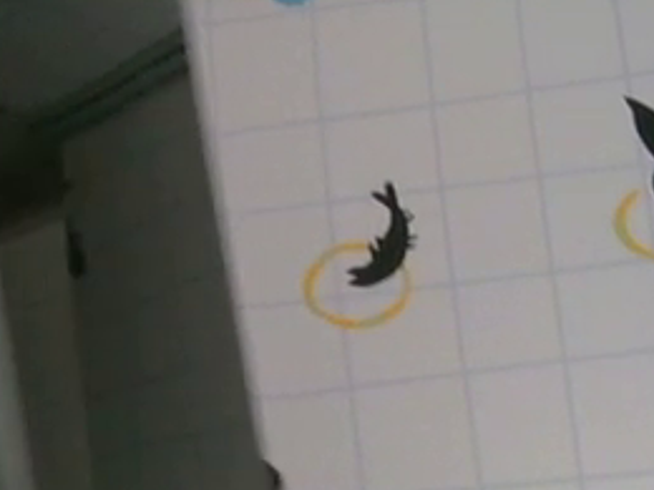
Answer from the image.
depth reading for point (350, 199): 77.8 cm
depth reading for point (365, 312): 76.0 cm
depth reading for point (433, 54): 80.3 cm
